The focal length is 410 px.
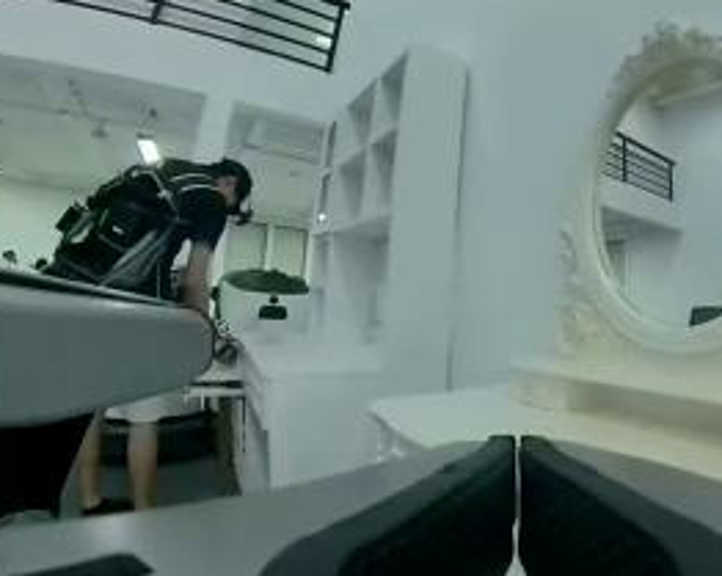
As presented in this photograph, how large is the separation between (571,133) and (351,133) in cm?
120.9

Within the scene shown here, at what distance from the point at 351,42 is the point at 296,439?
304.9 centimetres

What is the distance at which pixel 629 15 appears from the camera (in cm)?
74.4

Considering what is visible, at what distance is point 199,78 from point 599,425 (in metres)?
3.62

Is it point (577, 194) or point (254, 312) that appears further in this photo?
point (254, 312)

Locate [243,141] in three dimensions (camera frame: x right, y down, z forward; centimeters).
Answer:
(-121.5, -140.4, 417.4)

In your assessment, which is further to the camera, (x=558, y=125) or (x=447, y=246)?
(x=447, y=246)

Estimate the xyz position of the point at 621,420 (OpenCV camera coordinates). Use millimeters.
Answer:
(477, 274, 682)

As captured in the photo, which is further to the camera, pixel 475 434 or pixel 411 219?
pixel 411 219

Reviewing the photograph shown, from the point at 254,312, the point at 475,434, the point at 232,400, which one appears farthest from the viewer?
the point at 254,312

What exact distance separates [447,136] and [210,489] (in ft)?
6.66

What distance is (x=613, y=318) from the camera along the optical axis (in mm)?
768

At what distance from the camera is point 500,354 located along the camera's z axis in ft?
3.85

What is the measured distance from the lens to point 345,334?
6.765 ft

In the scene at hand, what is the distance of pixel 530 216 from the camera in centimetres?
108.1

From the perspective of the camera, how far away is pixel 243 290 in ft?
8.69

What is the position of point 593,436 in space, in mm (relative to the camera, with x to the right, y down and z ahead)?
(376, 269, 621)

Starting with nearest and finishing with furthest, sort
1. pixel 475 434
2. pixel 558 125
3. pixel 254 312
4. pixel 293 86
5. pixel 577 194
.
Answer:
pixel 475 434, pixel 577 194, pixel 558 125, pixel 254 312, pixel 293 86

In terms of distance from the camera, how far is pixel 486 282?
1.26m

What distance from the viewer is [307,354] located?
5.298 ft

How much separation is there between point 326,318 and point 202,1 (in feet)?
9.97

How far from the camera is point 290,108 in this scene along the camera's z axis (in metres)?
3.44

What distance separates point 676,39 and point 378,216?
109.6 cm
